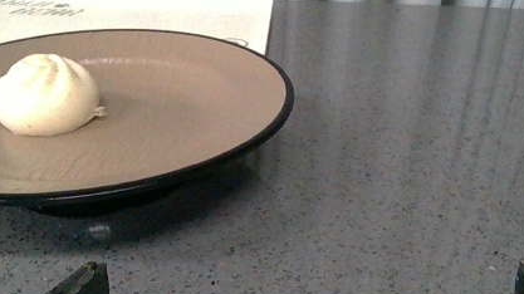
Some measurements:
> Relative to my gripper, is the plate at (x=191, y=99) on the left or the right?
Left.
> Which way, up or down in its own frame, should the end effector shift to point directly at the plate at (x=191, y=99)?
It's down in the gripper's frame.
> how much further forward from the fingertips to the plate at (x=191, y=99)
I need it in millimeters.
I'd say 226 mm.
